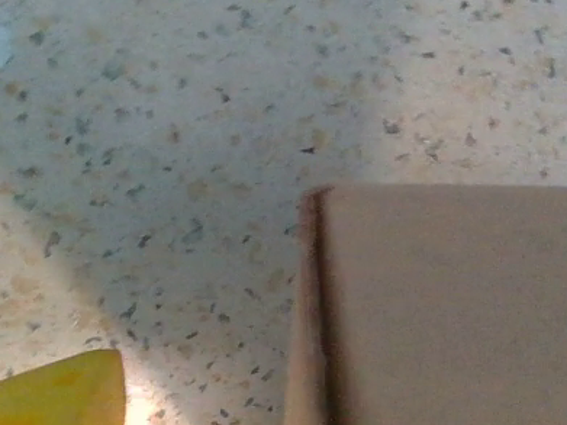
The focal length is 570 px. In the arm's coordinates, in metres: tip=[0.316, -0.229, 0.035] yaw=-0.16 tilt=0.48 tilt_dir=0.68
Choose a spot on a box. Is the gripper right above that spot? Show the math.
Box: at (490, 419)
Going straight down, the gripper lands at: (185, 332)
Offset right in the image ≈ 0.013 m
Offset up in the image ≈ 0.015 m (measured in the arm's xy plane; from this camera angle, the point appears below the landing spot)
Image right, in the arm's axes = (cos(yaw), sin(yaw)) = (cos(-0.16), sin(-0.16)) = (0.987, -0.159)
Image up, in the arm's axes = (-sin(yaw), cos(yaw)) = (0.159, 0.987)
Move = offset right × image right + offset up × image up = 0.013 × (0.987, -0.159) + 0.015 × (0.159, 0.987) = (0.015, 0.013) m
Goal = tip + move = (0.316, -0.229) + (0.015, 0.013) = (0.331, -0.216) m
Distance to move = √(0.015² + 0.013²) = 0.01985 m
Lined up (within 0.02 m)? 0.01985 < 0.02, so yes
